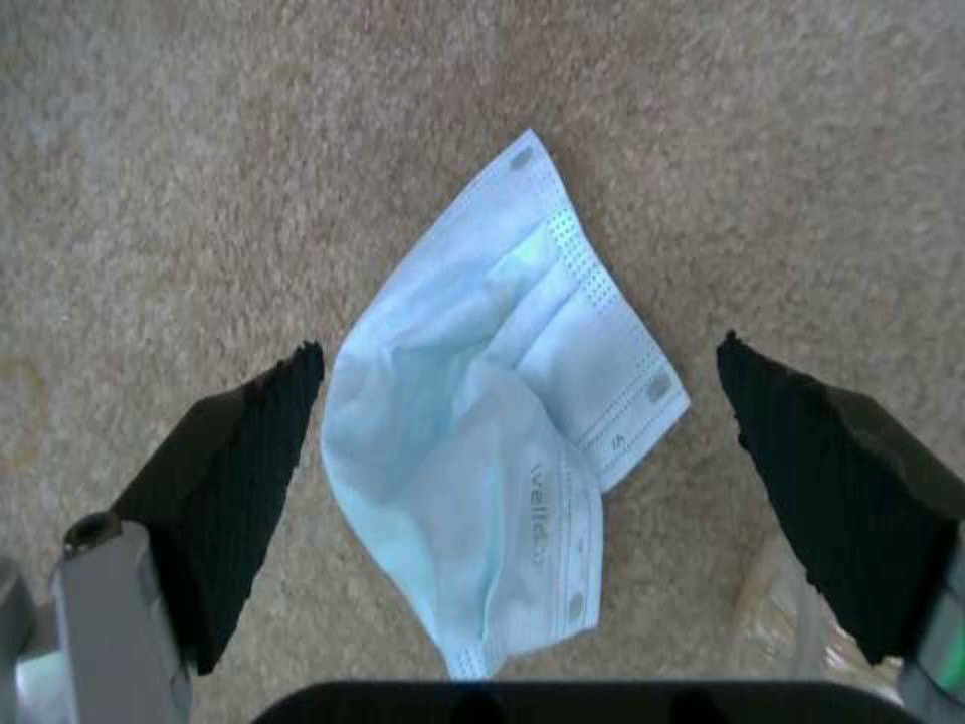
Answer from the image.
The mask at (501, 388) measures 4.0 inches across.
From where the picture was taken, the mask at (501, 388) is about 6.1 inches away.
